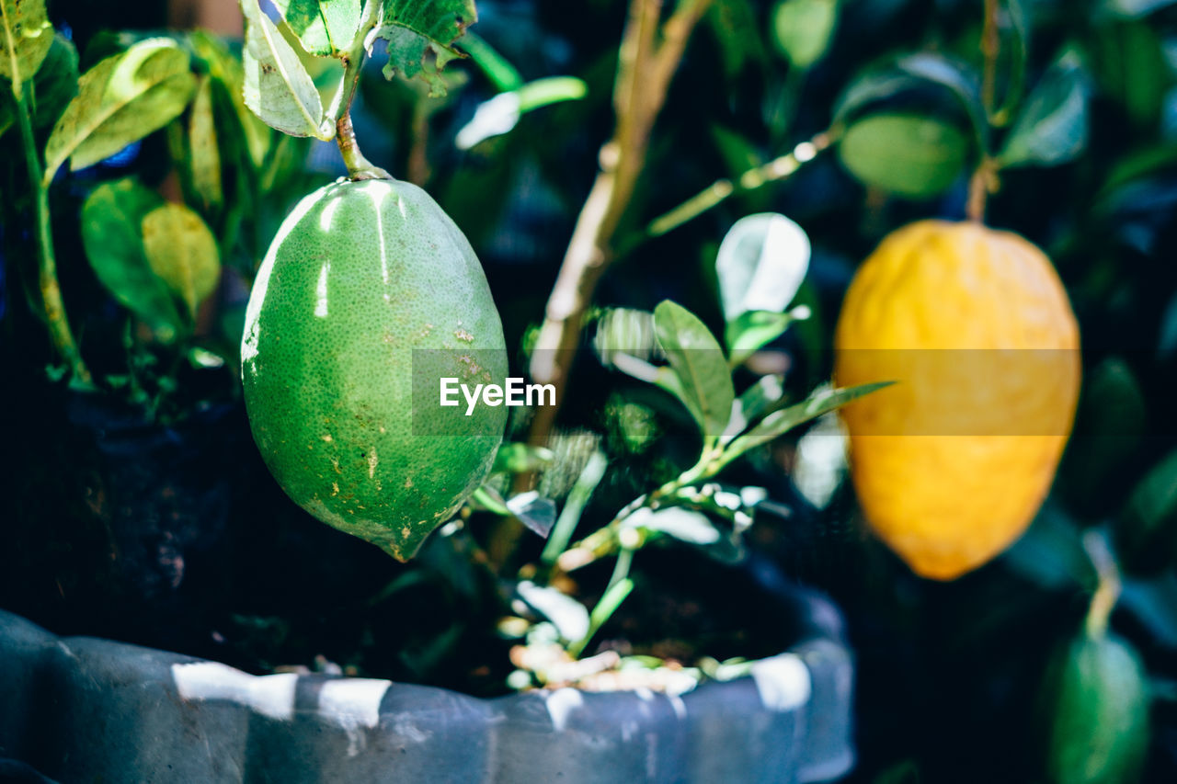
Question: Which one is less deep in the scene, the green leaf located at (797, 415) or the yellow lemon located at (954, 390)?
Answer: green leaf

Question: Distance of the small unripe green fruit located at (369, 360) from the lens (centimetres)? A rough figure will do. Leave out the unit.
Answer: 21

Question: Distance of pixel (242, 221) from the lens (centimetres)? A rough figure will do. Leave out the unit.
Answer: 30

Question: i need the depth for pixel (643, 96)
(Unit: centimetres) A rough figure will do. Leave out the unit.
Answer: 33

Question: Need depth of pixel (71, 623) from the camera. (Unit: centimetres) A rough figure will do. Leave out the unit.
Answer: 27

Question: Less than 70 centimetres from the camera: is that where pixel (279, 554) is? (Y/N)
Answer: Y

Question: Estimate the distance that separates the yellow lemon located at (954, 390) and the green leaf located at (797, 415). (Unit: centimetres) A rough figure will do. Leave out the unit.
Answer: 8

